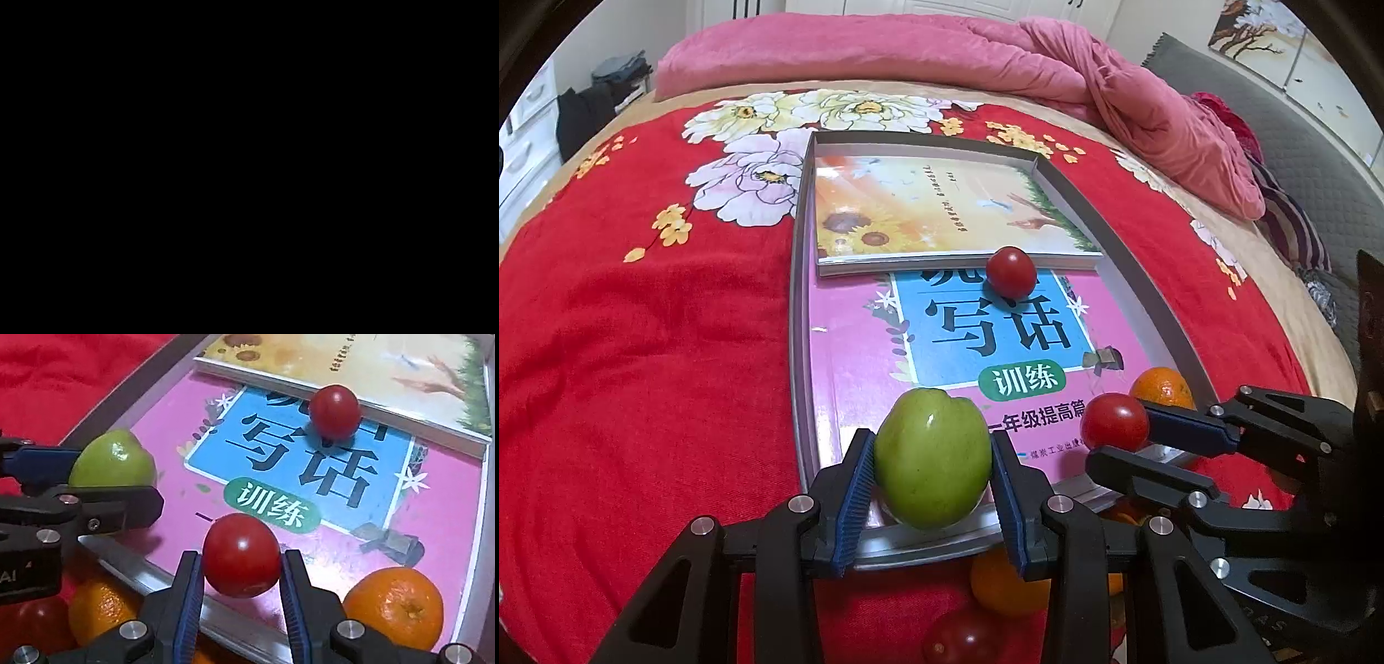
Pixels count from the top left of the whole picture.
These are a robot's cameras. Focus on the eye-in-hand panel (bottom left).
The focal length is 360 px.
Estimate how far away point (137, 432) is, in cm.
21.9
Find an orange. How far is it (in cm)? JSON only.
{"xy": [394, 606], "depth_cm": 10.9}
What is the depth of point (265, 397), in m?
0.228
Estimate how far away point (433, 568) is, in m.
0.148
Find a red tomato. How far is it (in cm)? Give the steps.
Location: (241, 556)
Endpoints: (242, 513), (242, 599)
Span in pixels = 599 - 513 = 86 px
Physical span ~ 2.8 cm
Distance = focal length * physical span / span in pixels = 360 * 2.8 / 86 = 11.7 cm
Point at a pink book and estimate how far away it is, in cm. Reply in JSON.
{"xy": [440, 498], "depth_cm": 17.1}
